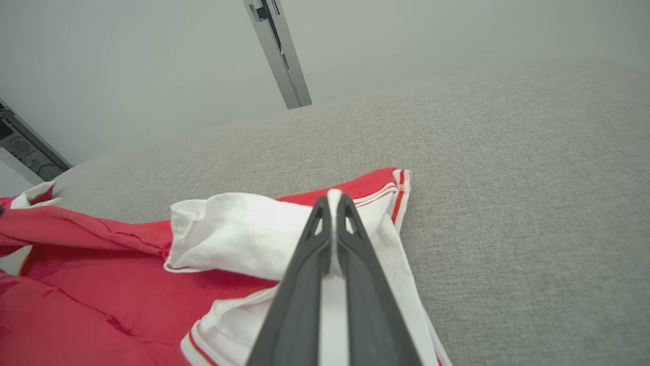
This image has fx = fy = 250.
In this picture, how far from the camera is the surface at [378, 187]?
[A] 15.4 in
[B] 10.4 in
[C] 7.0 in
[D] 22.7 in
[C]
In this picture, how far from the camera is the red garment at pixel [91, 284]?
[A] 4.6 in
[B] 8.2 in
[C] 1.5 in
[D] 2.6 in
[B]
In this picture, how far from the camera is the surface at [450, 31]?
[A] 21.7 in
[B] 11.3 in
[A]
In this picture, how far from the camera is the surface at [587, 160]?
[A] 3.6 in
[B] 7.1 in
[B]
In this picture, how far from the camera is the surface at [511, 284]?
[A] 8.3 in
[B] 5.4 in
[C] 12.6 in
[B]
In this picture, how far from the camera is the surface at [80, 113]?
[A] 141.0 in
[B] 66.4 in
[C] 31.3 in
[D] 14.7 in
[C]
